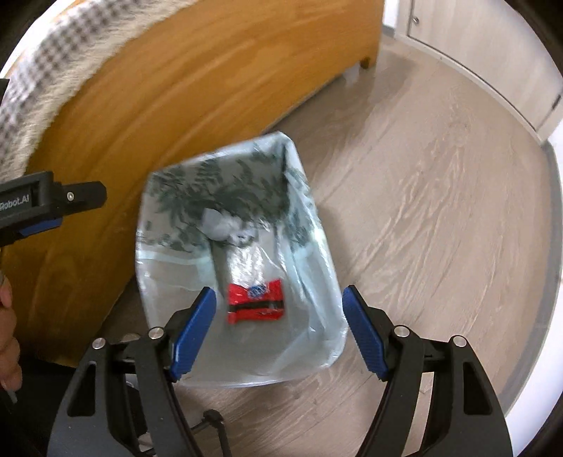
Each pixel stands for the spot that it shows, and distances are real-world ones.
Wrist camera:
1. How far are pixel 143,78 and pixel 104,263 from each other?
29.8 cm
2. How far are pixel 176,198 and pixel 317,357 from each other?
28.7 cm
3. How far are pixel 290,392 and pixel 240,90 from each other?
52.0 cm
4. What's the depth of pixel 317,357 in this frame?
18.5 cm
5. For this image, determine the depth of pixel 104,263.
28.1 cm
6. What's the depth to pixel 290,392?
31.2 cm
